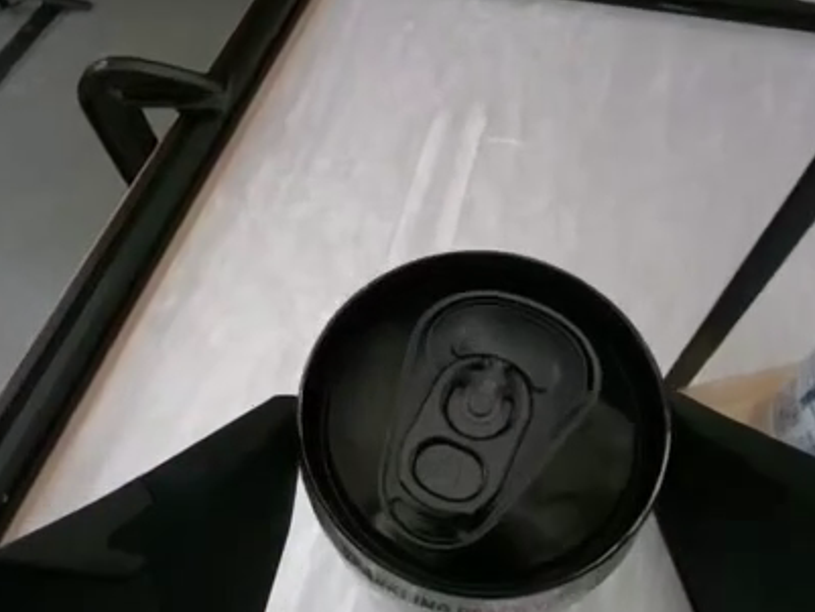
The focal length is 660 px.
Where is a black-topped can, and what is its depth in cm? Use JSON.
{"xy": [488, 430], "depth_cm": 9.4}
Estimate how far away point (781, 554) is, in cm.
7.1
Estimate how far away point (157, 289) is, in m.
0.29
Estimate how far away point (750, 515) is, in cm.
7.6
